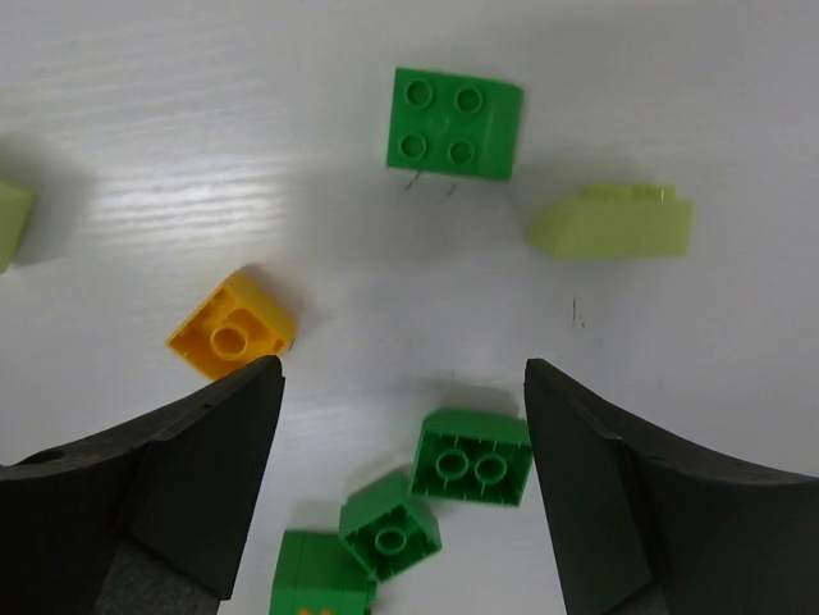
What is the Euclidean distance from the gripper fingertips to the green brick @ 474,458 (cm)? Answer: 7.3 cm
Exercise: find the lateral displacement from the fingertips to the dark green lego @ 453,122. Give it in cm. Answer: 1.6 cm to the right
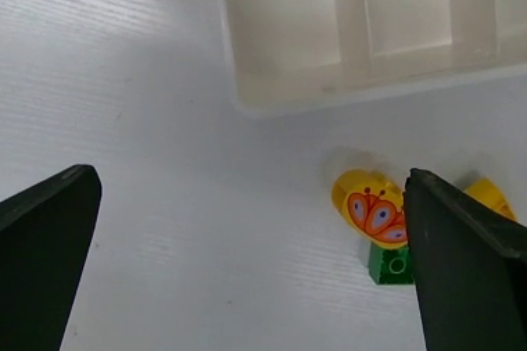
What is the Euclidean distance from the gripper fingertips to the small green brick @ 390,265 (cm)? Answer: 30.2 cm
